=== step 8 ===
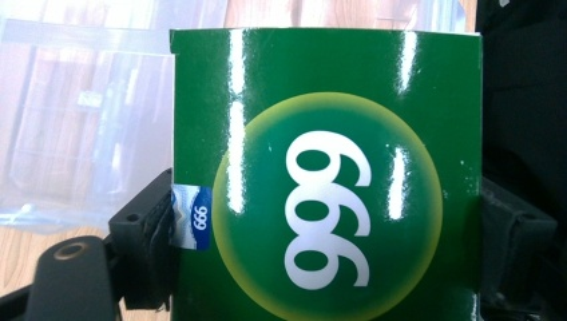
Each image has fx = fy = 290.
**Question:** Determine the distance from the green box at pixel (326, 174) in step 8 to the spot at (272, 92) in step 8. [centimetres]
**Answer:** 2.4

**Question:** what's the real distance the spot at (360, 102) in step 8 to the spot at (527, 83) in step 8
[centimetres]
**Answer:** 27.9

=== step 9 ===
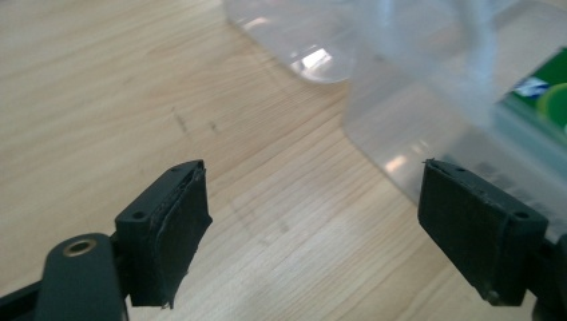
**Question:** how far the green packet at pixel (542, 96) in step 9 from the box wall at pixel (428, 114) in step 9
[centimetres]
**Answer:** 5.3

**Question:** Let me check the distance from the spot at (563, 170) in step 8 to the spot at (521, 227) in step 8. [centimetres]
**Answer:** 25.5

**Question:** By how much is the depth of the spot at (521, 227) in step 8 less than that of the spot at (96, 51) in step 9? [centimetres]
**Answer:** 21.9

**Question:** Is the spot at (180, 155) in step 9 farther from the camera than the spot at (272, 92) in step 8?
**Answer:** yes

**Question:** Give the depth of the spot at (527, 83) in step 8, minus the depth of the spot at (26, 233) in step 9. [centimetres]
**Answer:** 6.8

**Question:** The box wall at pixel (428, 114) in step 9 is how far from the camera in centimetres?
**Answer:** 15.3

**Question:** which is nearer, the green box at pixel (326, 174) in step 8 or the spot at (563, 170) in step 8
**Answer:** green box at pixel (326, 174) in step 8

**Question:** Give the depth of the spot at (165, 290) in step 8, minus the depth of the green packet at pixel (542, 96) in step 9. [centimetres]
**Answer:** -7.0

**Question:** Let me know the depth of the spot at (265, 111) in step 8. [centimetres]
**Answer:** 7.0

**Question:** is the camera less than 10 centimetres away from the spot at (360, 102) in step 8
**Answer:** yes

